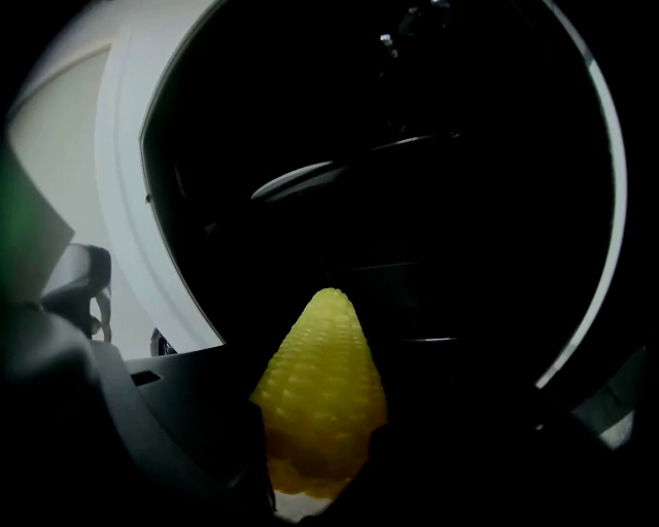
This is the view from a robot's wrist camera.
Input: Does the surface at (342,327) appear deeper in the image than the surface at (193,296)?
A) Yes
B) No
Output: B)
Input: So how far away from us is the surface at (326,336) in this picture?
A) 43 mm
B) 10 mm
C) 90 mm
D) 20 mm
Output: C)
Input: Compute the depth of the surface at (315,311) in camera coordinates.
A) 109 mm
B) 278 mm
C) 174 mm
Output: A)
Input: depth of the surface at (317,339) relative to the surface at (301,403), how much more
A) 53 mm
B) 36 mm
Output: B)
Input: Give me the depth of the surface at (318,341).
A) 183 mm
B) 85 mm
C) 125 mm
Output: B)
Input: What's the 3D distance the surface at (326,336) to the surface at (317,339)?
Output: 6 mm.
Input: Give the 3D distance separating the surface at (301,403) and the surface at (193,296).
A) 130 mm
B) 210 mm
C) 339 mm
D) 80 mm
Output: B)
